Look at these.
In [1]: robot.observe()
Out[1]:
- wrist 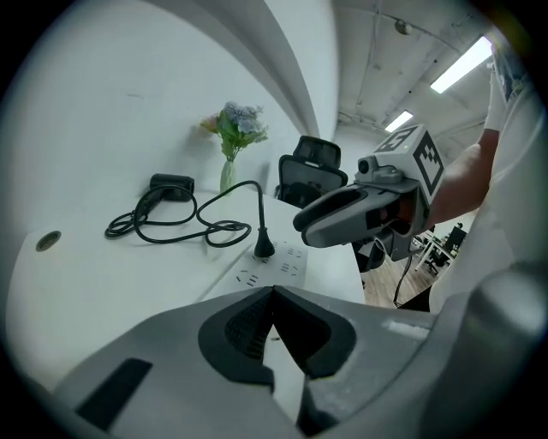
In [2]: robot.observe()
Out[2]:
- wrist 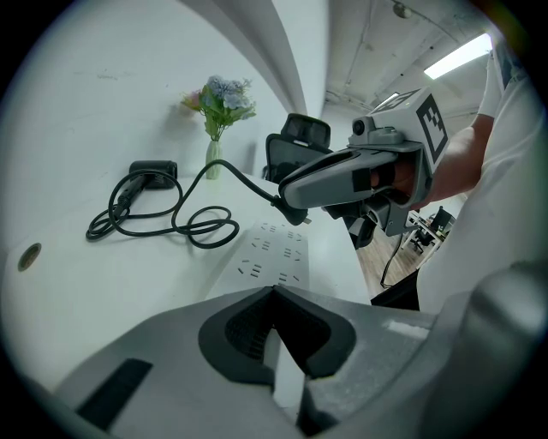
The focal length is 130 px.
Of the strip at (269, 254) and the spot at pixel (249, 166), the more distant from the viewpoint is the spot at pixel (249, 166).
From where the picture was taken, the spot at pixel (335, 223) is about 37 cm away.
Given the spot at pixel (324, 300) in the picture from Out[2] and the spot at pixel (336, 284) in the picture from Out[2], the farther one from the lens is the spot at pixel (336, 284) in the picture from Out[2].
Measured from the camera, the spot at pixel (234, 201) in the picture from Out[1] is 45 cm away.
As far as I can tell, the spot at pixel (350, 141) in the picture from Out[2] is 14 cm from the camera.
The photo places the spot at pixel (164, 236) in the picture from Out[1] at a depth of 20 cm.
